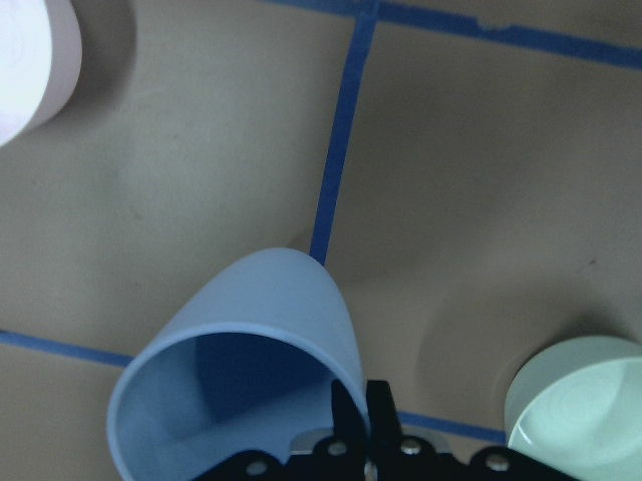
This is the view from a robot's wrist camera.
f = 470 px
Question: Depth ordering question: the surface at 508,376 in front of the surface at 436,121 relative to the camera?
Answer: no

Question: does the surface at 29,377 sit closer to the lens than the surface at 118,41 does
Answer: no

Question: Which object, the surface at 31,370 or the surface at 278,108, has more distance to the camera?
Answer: the surface at 31,370

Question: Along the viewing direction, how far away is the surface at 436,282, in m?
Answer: about 0.27 metres

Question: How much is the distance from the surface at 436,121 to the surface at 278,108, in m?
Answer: about 0.08 metres

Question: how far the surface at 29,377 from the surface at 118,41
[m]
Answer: about 0.23 metres

